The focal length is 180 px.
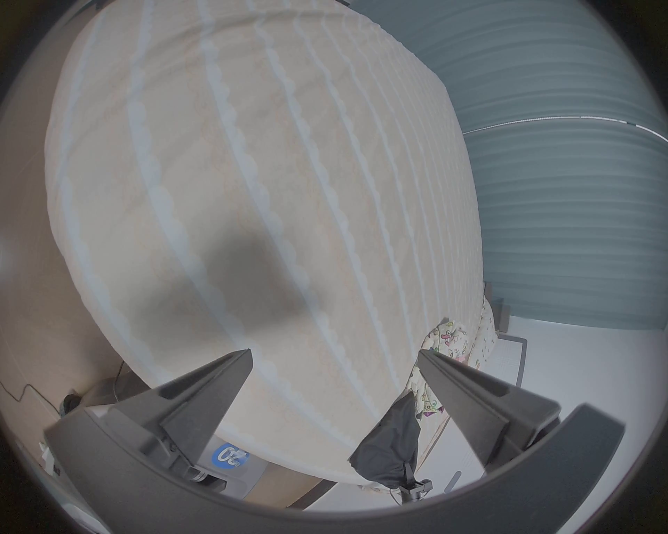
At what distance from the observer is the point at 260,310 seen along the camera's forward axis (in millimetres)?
151

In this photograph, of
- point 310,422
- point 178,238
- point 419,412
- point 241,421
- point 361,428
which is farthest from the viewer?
point 419,412

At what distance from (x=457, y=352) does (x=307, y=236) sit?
0.53 m

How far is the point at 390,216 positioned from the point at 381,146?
11.6 centimetres

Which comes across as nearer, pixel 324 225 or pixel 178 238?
pixel 178 238

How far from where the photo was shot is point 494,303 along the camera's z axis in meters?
1.41

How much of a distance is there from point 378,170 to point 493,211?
147.3cm

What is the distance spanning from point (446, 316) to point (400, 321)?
0.30m

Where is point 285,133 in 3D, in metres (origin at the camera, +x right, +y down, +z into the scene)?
(-0.047, -0.135, 0.153)

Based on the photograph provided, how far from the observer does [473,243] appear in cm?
76.6

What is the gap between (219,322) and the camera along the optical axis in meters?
0.13

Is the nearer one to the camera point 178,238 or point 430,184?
point 178,238

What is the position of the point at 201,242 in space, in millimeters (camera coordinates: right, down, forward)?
(-99, -18, 118)

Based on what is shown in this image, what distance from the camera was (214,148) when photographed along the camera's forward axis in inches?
4.51

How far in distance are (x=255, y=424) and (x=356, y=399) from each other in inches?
6.38

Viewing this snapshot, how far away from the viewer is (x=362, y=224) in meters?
0.23

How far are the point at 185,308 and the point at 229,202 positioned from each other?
8.9 cm

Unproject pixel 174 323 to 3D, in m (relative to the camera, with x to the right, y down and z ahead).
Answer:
(-0.119, 0.043, 0.106)

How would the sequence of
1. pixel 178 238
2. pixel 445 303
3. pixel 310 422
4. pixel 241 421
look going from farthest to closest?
1. pixel 445 303
2. pixel 310 422
3. pixel 241 421
4. pixel 178 238

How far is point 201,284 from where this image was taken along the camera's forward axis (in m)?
0.12

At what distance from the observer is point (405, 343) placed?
1.090 ft

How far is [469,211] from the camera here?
69.0 cm

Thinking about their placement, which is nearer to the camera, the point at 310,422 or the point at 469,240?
the point at 310,422
